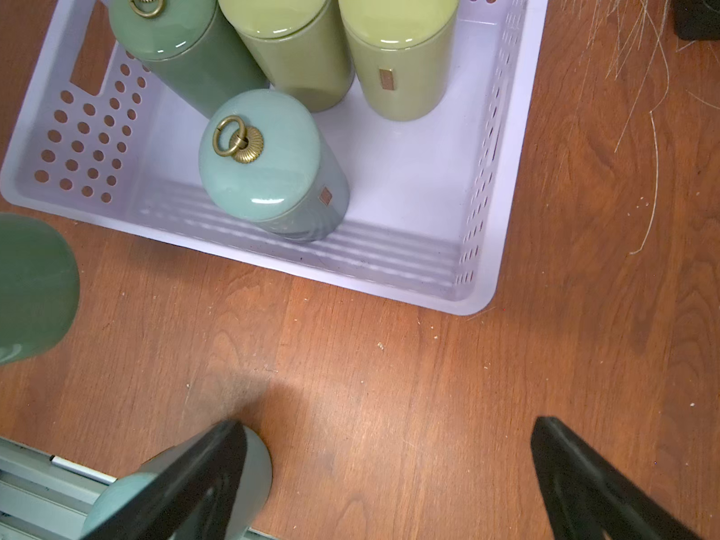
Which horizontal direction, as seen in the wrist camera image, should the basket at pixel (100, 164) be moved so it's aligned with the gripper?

Right.

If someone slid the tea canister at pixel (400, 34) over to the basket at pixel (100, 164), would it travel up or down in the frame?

Down.

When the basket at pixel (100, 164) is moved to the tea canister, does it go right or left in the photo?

Right.

